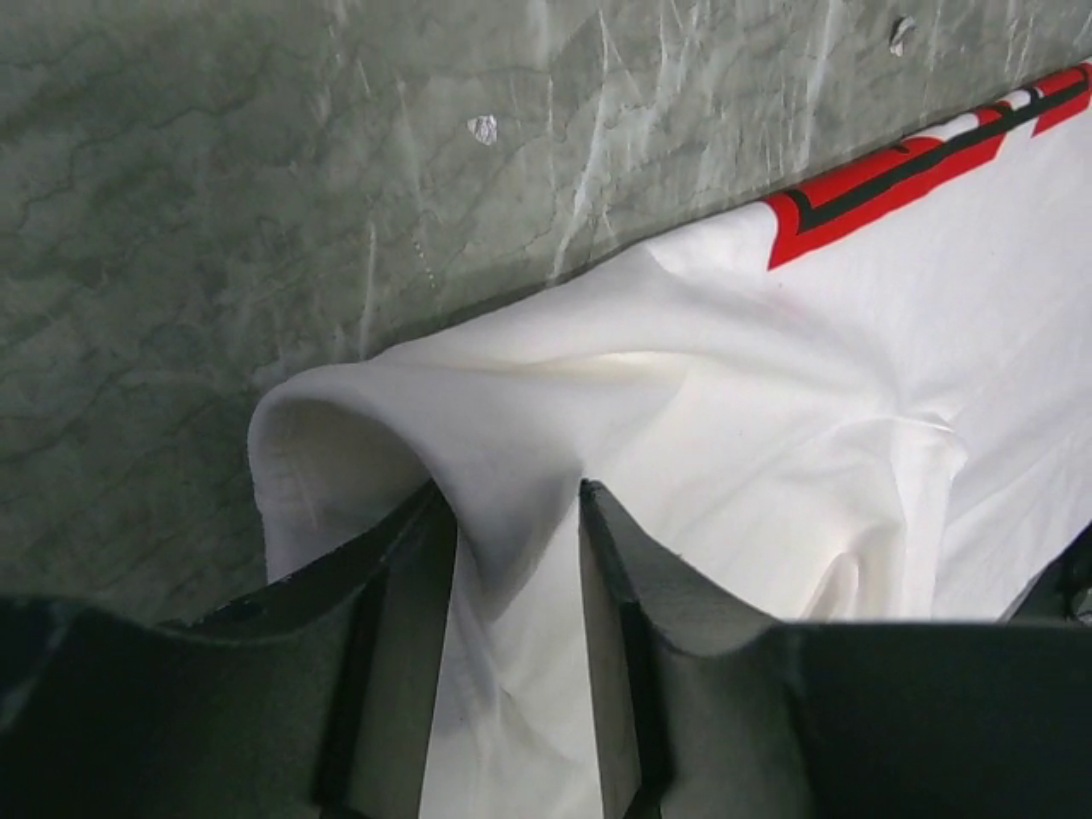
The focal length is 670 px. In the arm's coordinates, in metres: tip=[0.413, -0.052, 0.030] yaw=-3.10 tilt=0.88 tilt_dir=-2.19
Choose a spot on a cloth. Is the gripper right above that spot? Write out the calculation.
Cloth: at (824, 383)
Where the gripper would land: (509, 489)
Offset right in the picture ~ 0.141 m
Offset up in the picture ~ 0.009 m
Picture right, in the arm's axes = (cos(yaw), sin(yaw)) = (cos(-3.10), sin(-3.10)) = (-0.999, -0.042)
Picture up, in the arm's axes = (-sin(yaw), cos(yaw)) = (0.042, -0.999)
Move = offset right * picture right + offset up * picture up = 0.141 * (-0.999, -0.042) + 0.009 * (0.042, -0.999) = (-0.140, -0.015) m
Goal = tip + move = (0.413, -0.052) + (-0.140, -0.015) = (0.273, -0.067) m
Distance to move = sqrt((-0.140)**2 + (-0.015)**2) = 0.141 m
Lined up (within 0.02 m)? 0.141 >= 0.02, so no
